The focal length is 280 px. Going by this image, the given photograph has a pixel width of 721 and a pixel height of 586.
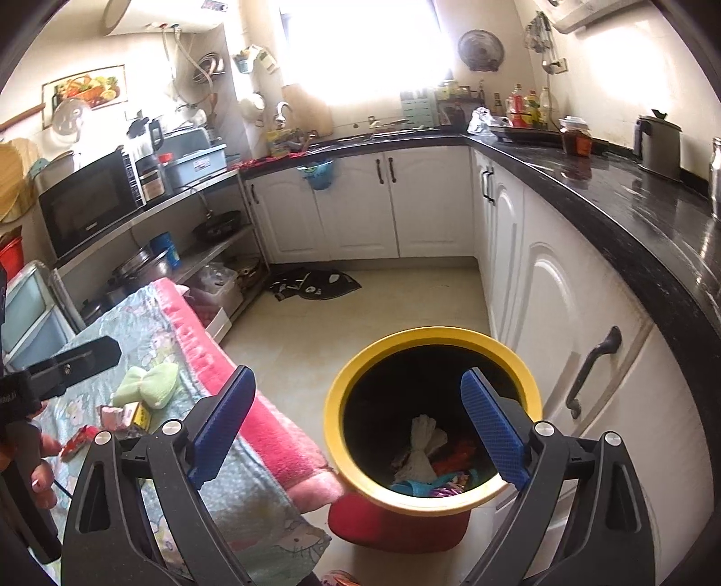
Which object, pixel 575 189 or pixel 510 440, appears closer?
pixel 510 440

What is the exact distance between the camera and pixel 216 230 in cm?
135.3

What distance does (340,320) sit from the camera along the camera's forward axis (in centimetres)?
131.0

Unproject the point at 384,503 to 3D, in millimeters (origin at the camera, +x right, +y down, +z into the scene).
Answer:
(26, 202, 213)

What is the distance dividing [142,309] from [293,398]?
625mm

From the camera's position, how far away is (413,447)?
43.9 centimetres

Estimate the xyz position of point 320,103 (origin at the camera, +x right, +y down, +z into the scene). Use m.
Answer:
(-0.255, -1.305, 1.537)

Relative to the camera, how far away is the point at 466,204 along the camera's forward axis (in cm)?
122.2

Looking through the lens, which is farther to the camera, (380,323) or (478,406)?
(380,323)

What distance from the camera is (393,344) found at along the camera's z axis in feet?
1.318

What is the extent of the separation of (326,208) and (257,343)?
2.584ft

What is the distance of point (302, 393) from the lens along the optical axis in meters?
0.981

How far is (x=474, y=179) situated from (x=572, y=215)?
1072mm

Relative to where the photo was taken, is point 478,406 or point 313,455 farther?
point 313,455

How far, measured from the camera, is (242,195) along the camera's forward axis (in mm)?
1467

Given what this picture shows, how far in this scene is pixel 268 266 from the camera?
1.730m

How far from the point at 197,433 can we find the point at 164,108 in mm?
1970
